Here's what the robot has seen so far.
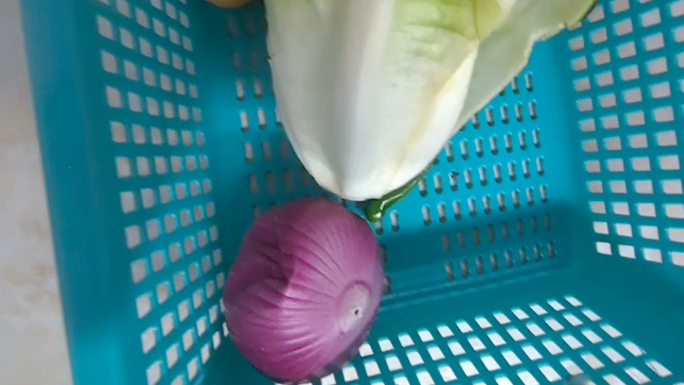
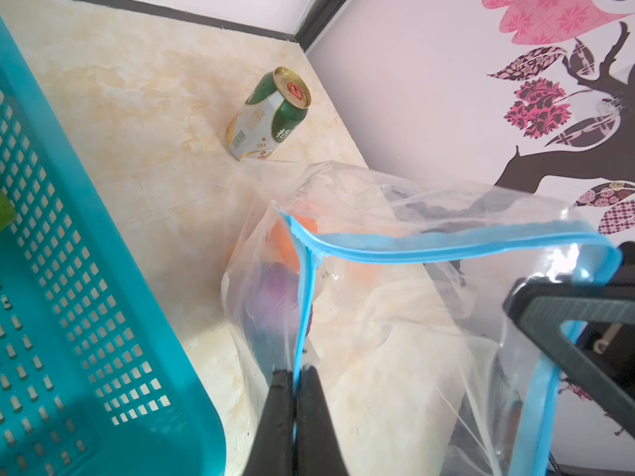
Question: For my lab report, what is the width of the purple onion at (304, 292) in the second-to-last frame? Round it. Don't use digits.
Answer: six centimetres

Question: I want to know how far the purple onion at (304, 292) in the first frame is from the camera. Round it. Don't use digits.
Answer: eighteen centimetres

